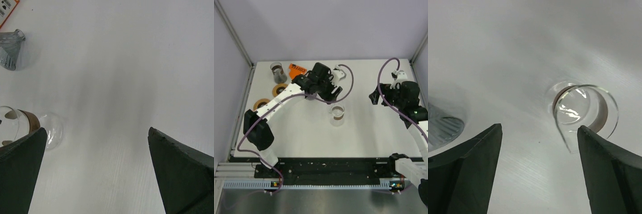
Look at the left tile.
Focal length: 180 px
> What is the forward (approach-axis) distance from the jaw tips to the dripper near x=3, y=46, in centimetres?
32.7
> Tell me the sideways distance I'd have to cover to line up with the dripper near x=3, y=46. I need it in centimetres.
left: 24.6
